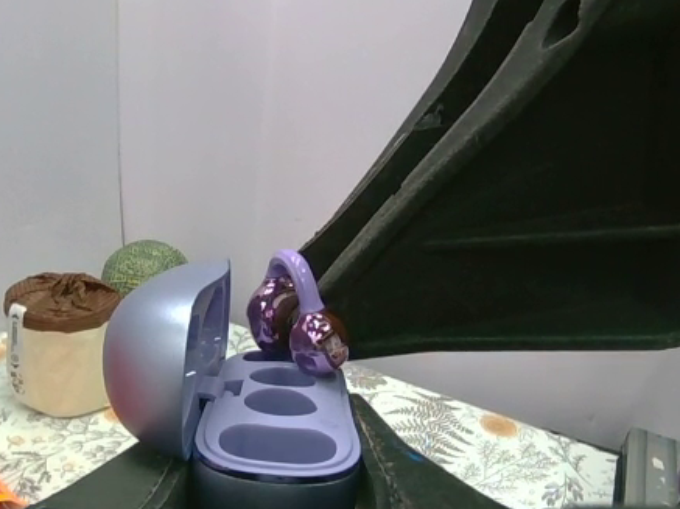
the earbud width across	1.7 centimeters
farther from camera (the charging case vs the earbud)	the earbud
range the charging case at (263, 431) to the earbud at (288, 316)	3.8 centimeters
